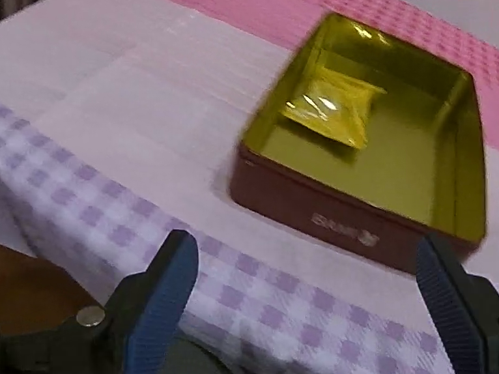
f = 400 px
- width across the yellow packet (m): 0.069
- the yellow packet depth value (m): 0.342
